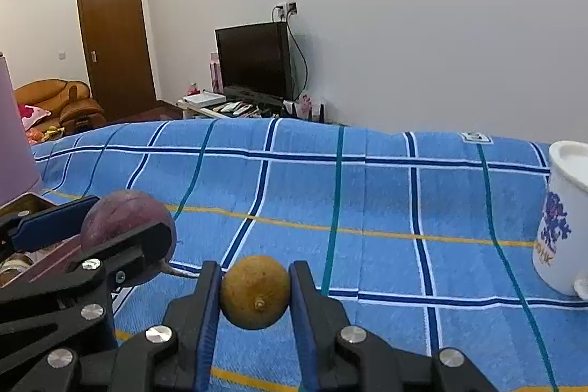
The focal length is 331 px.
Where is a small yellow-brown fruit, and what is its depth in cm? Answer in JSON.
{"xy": [254, 292], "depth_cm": 10.5}
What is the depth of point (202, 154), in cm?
37.8
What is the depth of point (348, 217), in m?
0.299
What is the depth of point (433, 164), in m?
0.285
